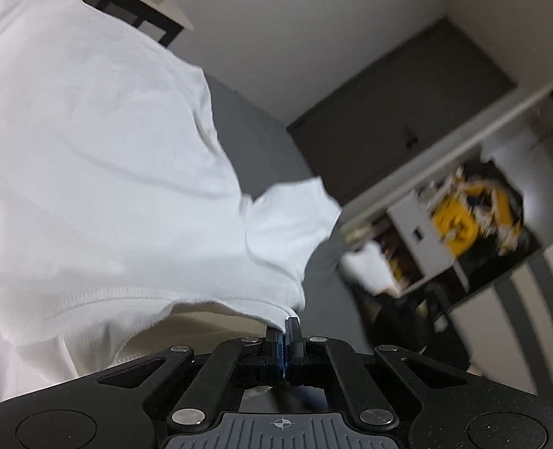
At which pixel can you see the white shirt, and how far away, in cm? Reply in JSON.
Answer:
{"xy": [82, 157], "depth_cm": 21.5}

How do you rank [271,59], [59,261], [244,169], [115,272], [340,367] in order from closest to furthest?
[340,367], [59,261], [115,272], [244,169], [271,59]

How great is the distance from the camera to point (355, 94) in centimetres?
263.9

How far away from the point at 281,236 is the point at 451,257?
1663 mm

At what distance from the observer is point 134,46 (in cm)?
40.7

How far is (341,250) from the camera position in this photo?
631 millimetres

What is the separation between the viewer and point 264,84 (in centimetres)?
233.3

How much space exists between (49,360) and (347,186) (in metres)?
2.608

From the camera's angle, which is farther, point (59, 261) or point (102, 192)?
point (102, 192)

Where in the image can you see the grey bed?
(257,135)

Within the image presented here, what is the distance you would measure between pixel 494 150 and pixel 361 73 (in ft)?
4.427

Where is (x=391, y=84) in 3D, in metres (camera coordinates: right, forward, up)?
(0.983, 2.481, 1.234)

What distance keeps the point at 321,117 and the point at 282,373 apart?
2.900 metres

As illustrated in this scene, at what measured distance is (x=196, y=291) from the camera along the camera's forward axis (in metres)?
0.238

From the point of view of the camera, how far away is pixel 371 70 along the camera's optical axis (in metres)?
2.582

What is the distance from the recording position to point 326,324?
387mm

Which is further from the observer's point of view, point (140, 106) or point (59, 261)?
point (140, 106)

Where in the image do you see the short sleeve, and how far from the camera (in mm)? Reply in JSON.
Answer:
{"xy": [287, 225], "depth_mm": 468}

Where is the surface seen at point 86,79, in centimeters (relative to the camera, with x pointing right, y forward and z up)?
(-19.6, 26.9, 15.6)

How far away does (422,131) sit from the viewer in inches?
91.44
